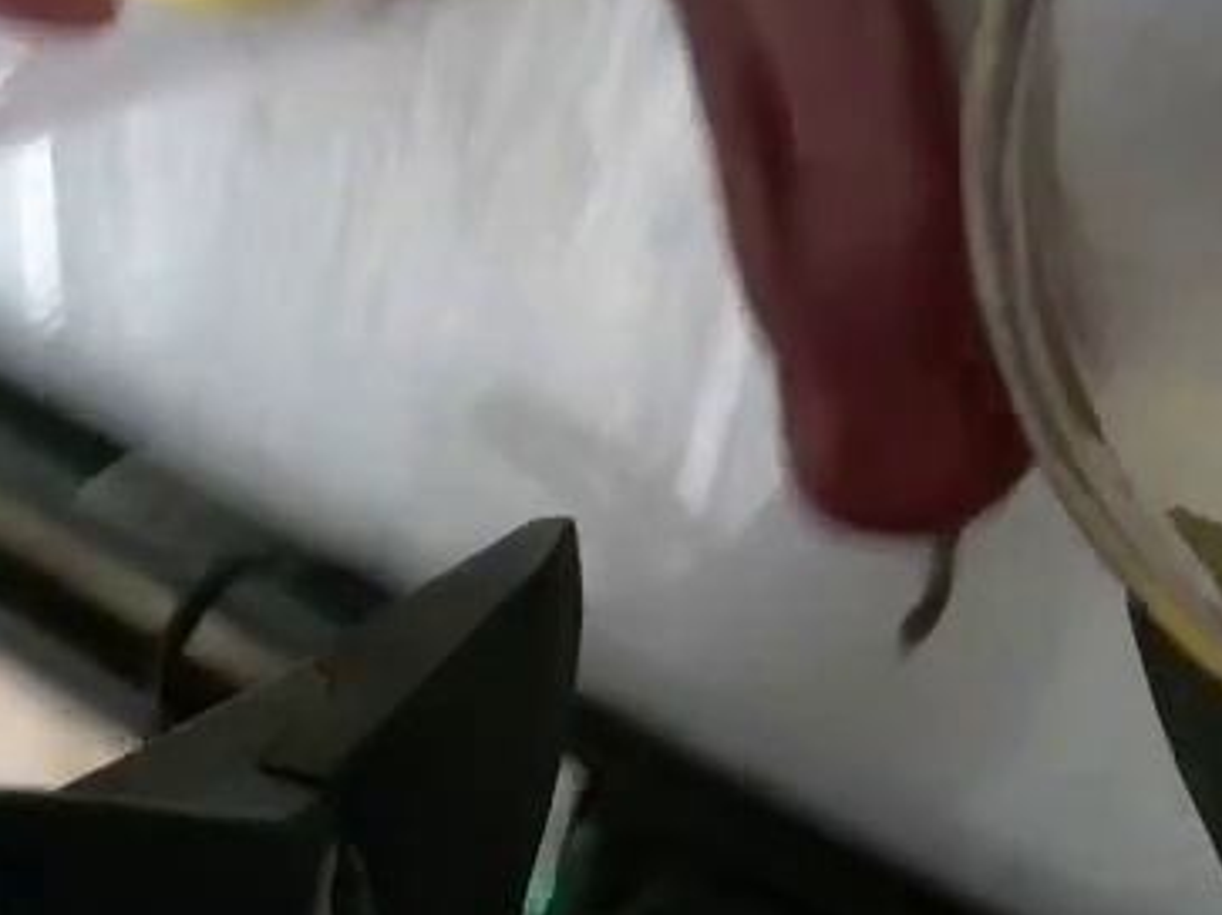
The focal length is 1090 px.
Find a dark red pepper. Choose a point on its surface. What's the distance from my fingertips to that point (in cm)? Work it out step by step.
Where the fingertips would meet: at (856, 573), depth ≈ 11.0 cm
Dark red pepper: at (829, 102), depth ≈ 12.7 cm
Forward = object depth - fingertip depth = 12.7 - 11.0 = 1.7 cm
Right of the fingertips ≈ -0.1 cm
Down from the fingertips ≈ -5.2 cm
Total distance = √(forward² + right² + down²) = √(1.7² + (-0.1)² + (-5.2)²) = 5.5 cm
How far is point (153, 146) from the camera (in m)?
0.209
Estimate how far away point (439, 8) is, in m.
0.176
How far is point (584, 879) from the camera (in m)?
0.195
